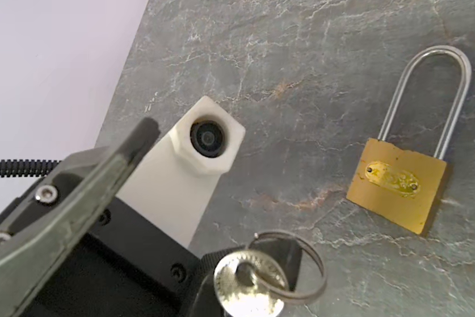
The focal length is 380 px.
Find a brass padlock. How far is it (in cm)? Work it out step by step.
Position in the image: (398, 182)
Edge pixels: (384, 216), (450, 46)
Size in the image = √((450 - 384)² + (216 - 46)²) = 182 px
Real size ≈ 11.6 cm
Distance from the camera = focal length · real size / size in the image = 380 · 11.6 / 182 = 24.2 cm
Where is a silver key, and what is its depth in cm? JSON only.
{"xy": [246, 303], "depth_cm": 9.8}
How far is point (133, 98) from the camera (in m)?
0.626
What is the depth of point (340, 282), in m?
0.272
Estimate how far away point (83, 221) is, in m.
0.095
